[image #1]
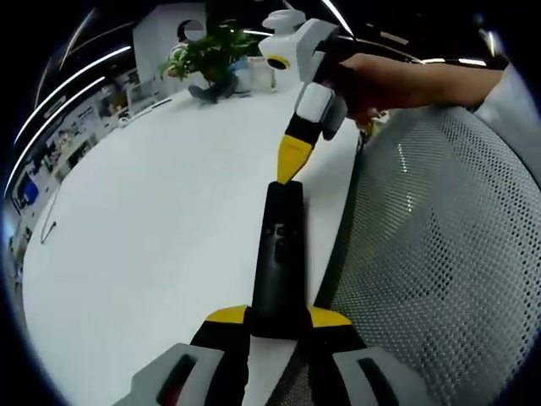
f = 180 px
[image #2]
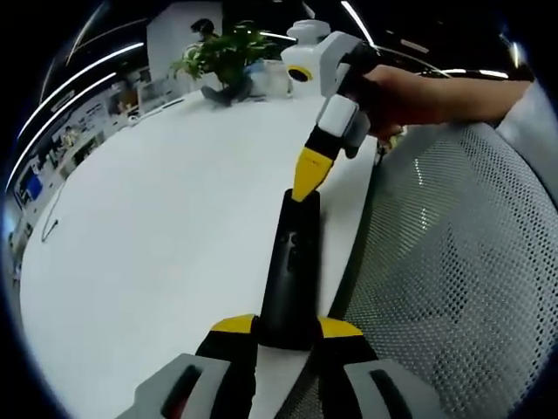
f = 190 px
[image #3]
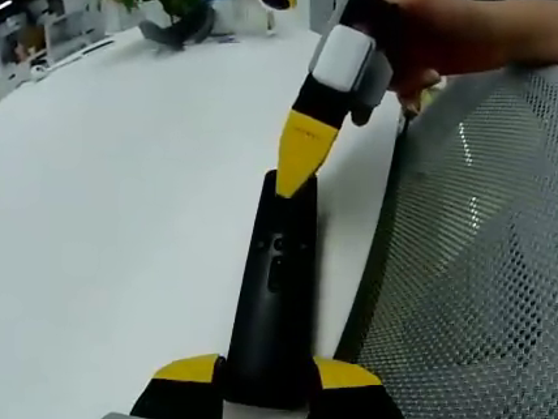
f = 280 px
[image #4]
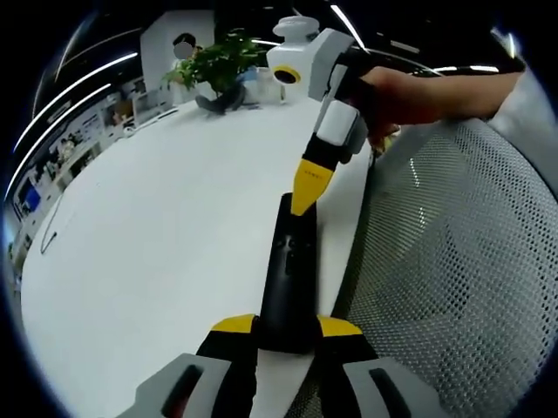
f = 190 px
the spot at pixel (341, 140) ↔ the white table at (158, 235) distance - 213 mm
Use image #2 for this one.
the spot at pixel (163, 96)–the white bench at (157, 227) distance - 2966 mm
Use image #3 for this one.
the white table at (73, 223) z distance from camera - 177 mm
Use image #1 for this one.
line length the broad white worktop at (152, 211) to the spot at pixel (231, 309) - 177 mm
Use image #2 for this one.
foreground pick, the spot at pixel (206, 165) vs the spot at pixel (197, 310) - the spot at pixel (197, 310)
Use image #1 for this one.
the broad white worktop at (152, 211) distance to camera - 189 mm
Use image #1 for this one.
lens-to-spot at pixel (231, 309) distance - 93 mm
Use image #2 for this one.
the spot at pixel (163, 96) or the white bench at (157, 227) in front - the white bench at (157, 227)
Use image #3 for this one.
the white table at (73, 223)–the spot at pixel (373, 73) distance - 236 mm
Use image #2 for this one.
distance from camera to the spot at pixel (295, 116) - 382 mm
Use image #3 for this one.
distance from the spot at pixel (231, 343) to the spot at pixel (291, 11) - 205 mm
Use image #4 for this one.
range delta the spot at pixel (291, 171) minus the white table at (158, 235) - 71 mm
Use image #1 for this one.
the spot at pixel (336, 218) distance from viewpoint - 172 mm
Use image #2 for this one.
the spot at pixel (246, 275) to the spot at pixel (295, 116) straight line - 380 mm
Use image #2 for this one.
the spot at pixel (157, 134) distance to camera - 379 mm
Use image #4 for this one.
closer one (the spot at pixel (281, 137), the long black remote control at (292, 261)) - the long black remote control at (292, 261)
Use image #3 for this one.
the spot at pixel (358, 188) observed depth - 200 mm
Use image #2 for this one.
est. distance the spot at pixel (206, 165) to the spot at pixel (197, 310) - 208 mm
